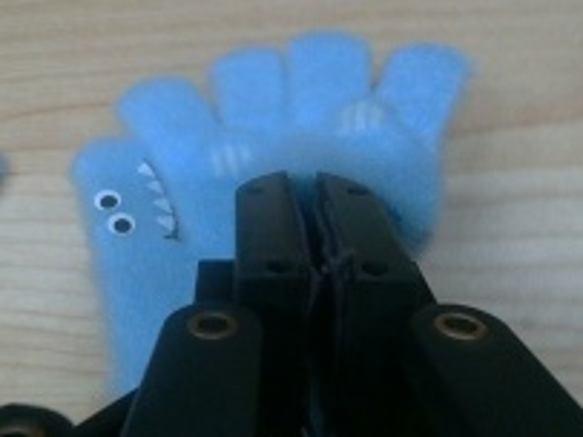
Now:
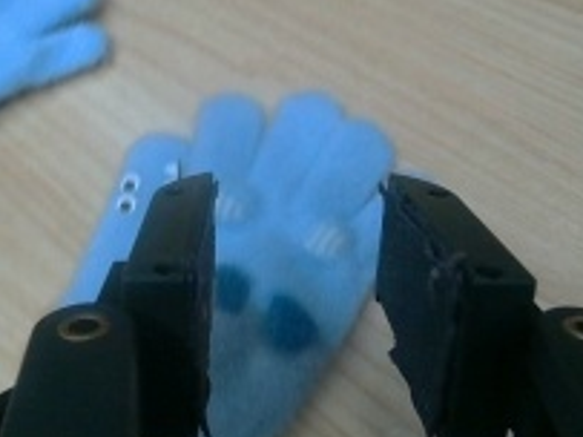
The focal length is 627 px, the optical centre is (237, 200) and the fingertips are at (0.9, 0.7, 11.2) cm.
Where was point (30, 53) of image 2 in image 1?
out of view
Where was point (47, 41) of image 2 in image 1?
out of view
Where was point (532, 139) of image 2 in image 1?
[439, 5]
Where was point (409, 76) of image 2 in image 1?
[299, 16]
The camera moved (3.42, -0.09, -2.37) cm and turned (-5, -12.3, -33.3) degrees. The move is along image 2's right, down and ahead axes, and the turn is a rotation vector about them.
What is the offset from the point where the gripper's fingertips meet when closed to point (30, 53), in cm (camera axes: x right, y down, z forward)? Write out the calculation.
Same point in image 1: out of view, so can't triangulate
Depth by eye ≈ 20.5 cm
Right of the camera = (x - centre x) * depth / focal length = (30 - 237) * 20.5 / 627 = -6.8 cm
Down from the camera = (y - centre y) * depth / focal length = (53 - 200) * 20.5 / 627 = -4.8 cm
From the fingertips = (right, down, depth) - fingertips = (-6.8, -4.8, 20.5) - (0.9, 0.7, 11.2) = (-7.7, -5.5, 9.3) cm
Is that point where the fingertips would close? no
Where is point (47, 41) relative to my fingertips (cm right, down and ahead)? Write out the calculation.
Same point in image 1: out of view, so can't triangulate
Depth by eye ≈ 20.8 cm
Right of the camera = (x - centre x) * depth / focal length = (47 - 237) * 20.8 / 627 = -6.3 cm
Down from the camera = (y - centre y) * depth / focal length = (41 - 200) * 20.8 / 627 = -5.3 cm
From the fingertips = (right, down, depth) - fingertips = (-6.3, -5.3, 20.8) - (0.9, 0.7, 11.2) = (-7.2, -6.0, 9.6) cm
Is that point where the fingertips would close? no
